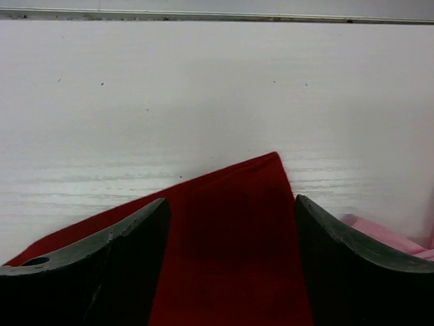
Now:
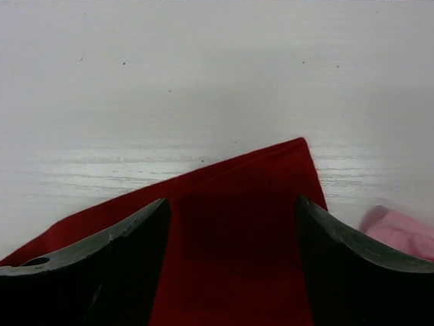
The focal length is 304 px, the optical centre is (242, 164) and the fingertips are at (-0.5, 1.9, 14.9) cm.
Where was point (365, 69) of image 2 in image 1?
[332, 87]
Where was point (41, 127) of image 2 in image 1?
[18, 147]
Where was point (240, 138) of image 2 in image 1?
[217, 154]
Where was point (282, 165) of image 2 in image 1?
[257, 178]
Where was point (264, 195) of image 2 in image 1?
[241, 207]
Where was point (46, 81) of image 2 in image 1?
[23, 102]
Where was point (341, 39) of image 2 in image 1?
[309, 60]
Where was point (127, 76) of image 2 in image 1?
[105, 96]
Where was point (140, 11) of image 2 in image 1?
[117, 34]
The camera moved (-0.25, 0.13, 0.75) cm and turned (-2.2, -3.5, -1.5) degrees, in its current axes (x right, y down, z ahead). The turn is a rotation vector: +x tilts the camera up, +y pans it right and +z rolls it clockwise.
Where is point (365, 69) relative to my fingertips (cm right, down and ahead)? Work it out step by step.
In image 1: (332, 87)
Lens distortion: small
Corrected for the turn = (332, 87) rotated by (2.2, 3.5, 1.5) degrees = (356, 75)
Shift in x = 356 - 365 = -9 px, too small to triangulate
Estimated depth ~ 16.1 cm
Right of the camera = (x - centre x) * depth / focal length = (365 - 242) * 16.1 / 304 = 6.5 cm
Down from the camera = (y - centre y) * depth / focal length = (69 - 164) * 16.1 / 304 = -5.0 cm
From the fingertips = (right, down, depth) - fingertips = (6.5, -5.0, 16.1) - (-0.5, 1.9, 14.9) = (7.0, -6.9, 1.2) cm
Between the fingers? no
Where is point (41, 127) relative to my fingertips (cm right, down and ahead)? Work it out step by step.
In image 1: (18, 147)
Lens distortion: small
Corrected for the turn = (18, 147) rotated by (2.2, 3.5, 1.5) degrees = (45, 131)
Shift in x = 45 - 41 = 4 px, too small to triangulate
Estimated depth ~ 16.7 cm
Right of the camera ~ -11.2 cm
Down from the camera ~ -2.0 cm
From the fingertips = (right, down, depth) - fingertips = (-11.2, -2.0, 16.7) - (-0.5, 1.9, 14.9) = (-10.7, -3.9, 1.8) cm
Between the fingers? no
